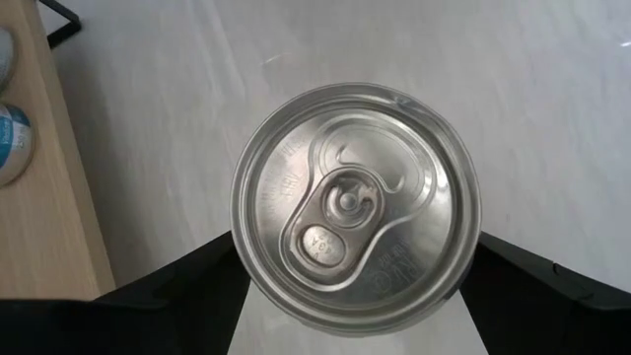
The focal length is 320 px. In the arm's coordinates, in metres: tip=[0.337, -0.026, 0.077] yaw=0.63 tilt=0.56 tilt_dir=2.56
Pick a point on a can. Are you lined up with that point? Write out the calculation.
Can: at (356, 211)
Spot straight below the gripper: (347, 236)
Error right in the image ≈ 0.007 m
Error up in the image ≈ 0.006 m
Image right, in the arm's axes = (cos(yaw), sin(yaw)) = (cos(0.63), sin(0.63)) = (0.808, 0.589)
Image up, in the arm's axes = (-sin(yaw), cos(yaw)) = (-0.589, 0.808)
Move = error right × image right + error up × image up = 0.007 × (0.808, 0.589) + 0.006 × (-0.589, 0.808) = (0.002, 0.009) m
New position = tip + move = (0.337, -0.026) + (0.002, 0.009) = (0.339, -0.017) m
Distance to move = √(0.002² + 0.009²) = 0.009 m
Lined up (within 0.02 m)? 0.009 < 0.02, so yes
